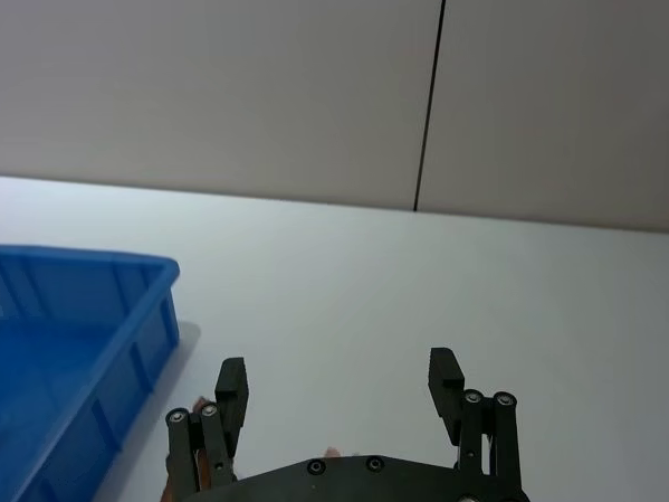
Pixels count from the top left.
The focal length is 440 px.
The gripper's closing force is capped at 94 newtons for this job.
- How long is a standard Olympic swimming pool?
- 50 metres
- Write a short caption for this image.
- An open black gripper above a white table beside a blue bin.
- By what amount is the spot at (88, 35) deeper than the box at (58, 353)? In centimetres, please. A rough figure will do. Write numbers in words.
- seventeen centimetres
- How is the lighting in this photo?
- The lighting is soft and fairly dim, with a faint shadow beside the bin.
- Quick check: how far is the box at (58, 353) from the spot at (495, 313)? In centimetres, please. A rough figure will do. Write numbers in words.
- thirty-seven centimetres
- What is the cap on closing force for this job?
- The closing force is capped at 94 newtons.
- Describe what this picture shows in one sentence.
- A black two-fingered gripper is held open over a white surface, with a blue plastic bin on the left, a pale panelled wall behind, and bits of something brownish partly hidden by the gripper.
